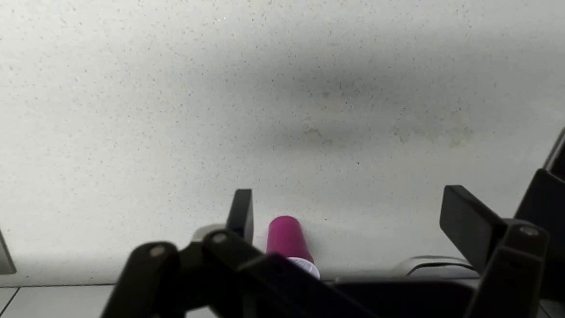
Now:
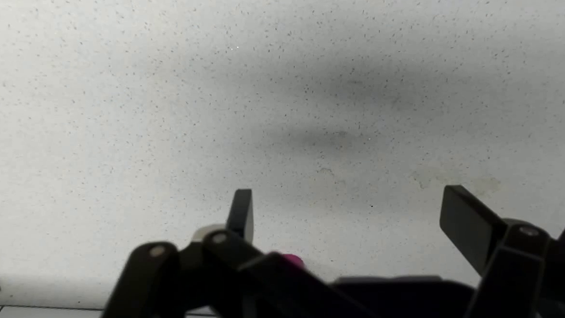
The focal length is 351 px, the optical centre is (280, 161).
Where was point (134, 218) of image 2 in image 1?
[139, 191]
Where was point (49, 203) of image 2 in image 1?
[59, 180]
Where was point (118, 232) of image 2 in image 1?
[125, 206]
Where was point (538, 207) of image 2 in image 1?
[510, 153]
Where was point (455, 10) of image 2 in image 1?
out of view
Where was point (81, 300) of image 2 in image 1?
[93, 276]
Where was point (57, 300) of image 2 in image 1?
[71, 277]
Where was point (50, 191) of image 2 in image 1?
[59, 168]
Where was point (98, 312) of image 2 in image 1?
[111, 286]
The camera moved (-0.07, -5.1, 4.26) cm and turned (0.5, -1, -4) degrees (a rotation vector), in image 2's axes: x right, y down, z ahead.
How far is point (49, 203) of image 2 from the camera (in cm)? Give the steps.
Match in image 1: (59, 180)
Lens distortion: small
With the camera's turn undone = (59, 180) rotated by (-0.5, 1, 4) degrees = (67, 168)
Parallax in y = 168 - 203 = -35 px
Pixels from centre = 168 - 161 = 7 px
Depth = (focal length * move down - pixels from centre * move ahead) / parallax = (351 * (-5.1) - 7 * 4.26) / (-35) = (-1790.1 - 29.82) / (-35) = -1819.92 / (-35) = 52.0 cm
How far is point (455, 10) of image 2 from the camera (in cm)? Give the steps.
Match in image 1: out of view, so can't triangulate
Estimated depth ~ 39.7 cm
